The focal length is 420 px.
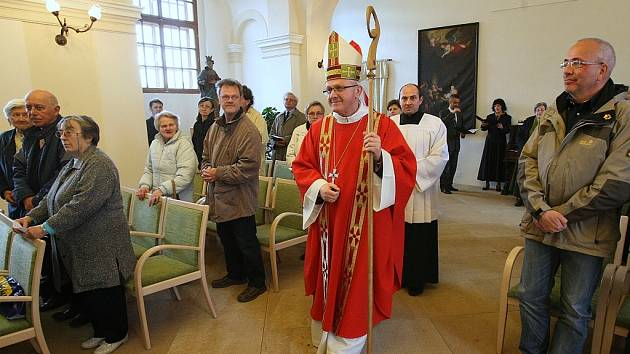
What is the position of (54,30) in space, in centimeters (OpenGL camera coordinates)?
(-262, 147, -423)

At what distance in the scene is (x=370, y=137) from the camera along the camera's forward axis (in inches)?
75.3

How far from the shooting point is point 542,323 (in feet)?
7.01

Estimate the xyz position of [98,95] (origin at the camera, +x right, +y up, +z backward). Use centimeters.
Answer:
(-237, 89, -462)

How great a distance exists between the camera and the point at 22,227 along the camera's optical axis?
90.3 inches

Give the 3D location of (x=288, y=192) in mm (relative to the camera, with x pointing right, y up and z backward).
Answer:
(-232, -135, -3686)

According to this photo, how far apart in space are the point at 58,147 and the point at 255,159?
1.32m

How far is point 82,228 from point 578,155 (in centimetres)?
255

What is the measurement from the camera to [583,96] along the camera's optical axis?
1888 mm

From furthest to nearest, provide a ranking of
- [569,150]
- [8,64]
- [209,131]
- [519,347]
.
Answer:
[8,64] > [209,131] > [519,347] > [569,150]

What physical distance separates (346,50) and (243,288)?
7.01 feet

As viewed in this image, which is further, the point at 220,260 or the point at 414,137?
the point at 220,260

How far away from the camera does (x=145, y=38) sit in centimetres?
772

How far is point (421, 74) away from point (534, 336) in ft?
22.2

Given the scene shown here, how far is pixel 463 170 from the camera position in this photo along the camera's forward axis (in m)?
8.02

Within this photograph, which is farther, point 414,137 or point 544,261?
point 414,137

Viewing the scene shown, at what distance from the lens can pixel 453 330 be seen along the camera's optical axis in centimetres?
269

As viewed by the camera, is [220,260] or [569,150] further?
[220,260]

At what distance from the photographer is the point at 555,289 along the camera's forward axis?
88.0 inches

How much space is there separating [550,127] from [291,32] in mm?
5679

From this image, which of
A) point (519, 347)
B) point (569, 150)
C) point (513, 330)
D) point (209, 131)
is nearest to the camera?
point (569, 150)

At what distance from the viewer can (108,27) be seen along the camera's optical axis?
4.60 m

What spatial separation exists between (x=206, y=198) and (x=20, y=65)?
248 cm
